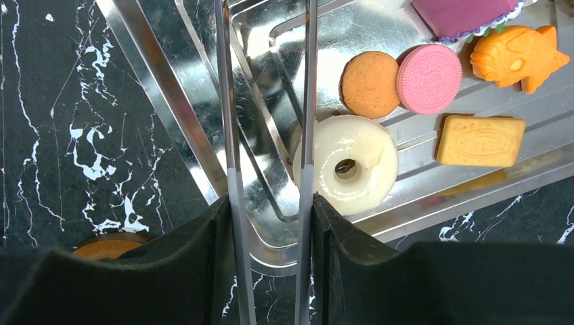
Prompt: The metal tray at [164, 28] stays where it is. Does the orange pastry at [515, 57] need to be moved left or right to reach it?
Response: left

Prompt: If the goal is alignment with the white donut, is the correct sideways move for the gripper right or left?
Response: right

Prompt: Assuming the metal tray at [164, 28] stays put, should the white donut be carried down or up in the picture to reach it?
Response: up

